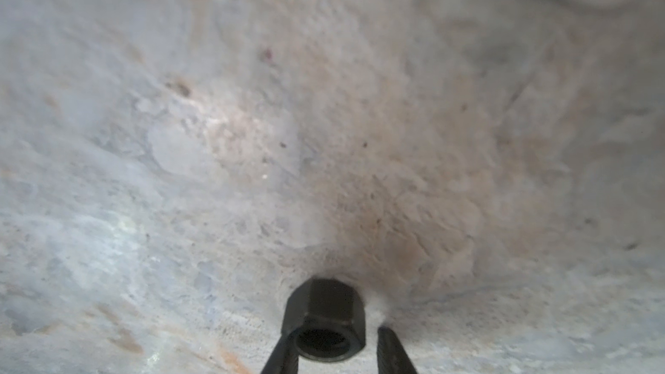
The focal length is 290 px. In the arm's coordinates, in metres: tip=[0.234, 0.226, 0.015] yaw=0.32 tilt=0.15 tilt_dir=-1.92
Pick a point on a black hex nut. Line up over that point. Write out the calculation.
Black hex nut: pixel (324, 308)
Spot straight below the gripper: (333, 339)
Offset right in the picture ~ -0.002 m
Offset up in the picture ~ 0.026 m
Picture right, in the arm's axes = (cos(yaw), sin(yaw)) = (cos(0.32), sin(0.32)) = (0.949, 0.315)
Picture up, in the arm's axes = (-sin(yaw), cos(yaw)) = (-0.315, 0.949)
Move = offset right * picture right + offset up * picture up = -0.002 * (0.949, 0.315) + 0.026 * (-0.315, 0.949) = (-0.010, 0.024) m
Target = tip + move = (0.234, 0.226) + (-0.010, 0.024) = (0.224, 0.250) m
Length of the move = sqrt((-0.010)**2 + 0.024**2) = 0.026 m
Lined up before moving (within 0.02 m)? 0.026 >= 0.02, so no
